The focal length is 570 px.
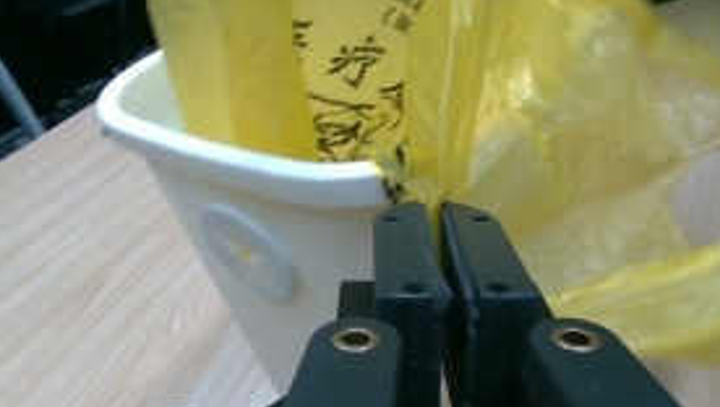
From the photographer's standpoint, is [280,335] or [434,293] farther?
[280,335]

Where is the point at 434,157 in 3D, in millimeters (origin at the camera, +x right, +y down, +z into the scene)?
(16, -9, 118)

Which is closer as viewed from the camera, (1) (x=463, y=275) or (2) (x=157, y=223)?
(1) (x=463, y=275)

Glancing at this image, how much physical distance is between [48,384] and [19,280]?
11.0 cm

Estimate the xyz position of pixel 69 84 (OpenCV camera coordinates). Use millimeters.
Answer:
(-1052, -427, 2135)

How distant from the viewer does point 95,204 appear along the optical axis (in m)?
0.44

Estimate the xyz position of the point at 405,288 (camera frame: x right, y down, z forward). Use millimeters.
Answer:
(7, 12, 79)

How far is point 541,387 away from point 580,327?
0.42 inches

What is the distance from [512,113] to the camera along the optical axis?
5.64 inches

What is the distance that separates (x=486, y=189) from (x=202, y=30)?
0.08m

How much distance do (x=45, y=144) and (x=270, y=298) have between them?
1.545 feet

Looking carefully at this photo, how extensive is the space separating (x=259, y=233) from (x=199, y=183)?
0.065 ft

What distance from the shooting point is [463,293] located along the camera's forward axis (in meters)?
0.08

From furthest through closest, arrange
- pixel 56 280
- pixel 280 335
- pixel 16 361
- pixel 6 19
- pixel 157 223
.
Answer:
1. pixel 6 19
2. pixel 157 223
3. pixel 56 280
4. pixel 16 361
5. pixel 280 335

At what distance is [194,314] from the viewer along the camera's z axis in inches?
12.52

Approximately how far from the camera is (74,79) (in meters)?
2.13

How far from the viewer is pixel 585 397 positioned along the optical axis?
5.9 cm

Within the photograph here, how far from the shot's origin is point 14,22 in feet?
6.37

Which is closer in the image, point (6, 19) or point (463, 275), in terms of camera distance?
point (463, 275)

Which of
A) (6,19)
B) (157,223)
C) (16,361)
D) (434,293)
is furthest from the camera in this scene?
(6,19)

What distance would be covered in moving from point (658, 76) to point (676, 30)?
0.02m

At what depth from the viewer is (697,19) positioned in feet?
0.53

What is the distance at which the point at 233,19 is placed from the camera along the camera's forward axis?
0.495 feet
